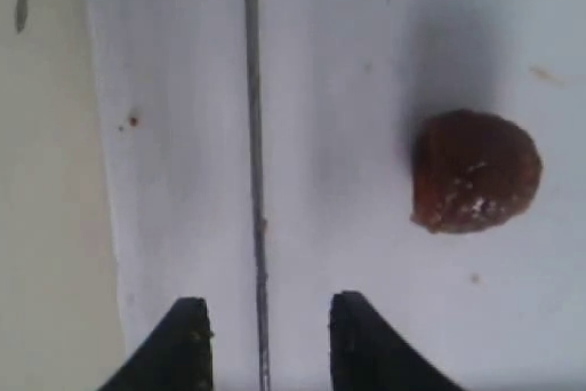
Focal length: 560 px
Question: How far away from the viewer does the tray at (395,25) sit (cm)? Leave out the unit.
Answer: 12.8

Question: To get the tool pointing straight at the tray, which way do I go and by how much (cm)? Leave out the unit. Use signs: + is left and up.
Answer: [-2.9, +6.1]

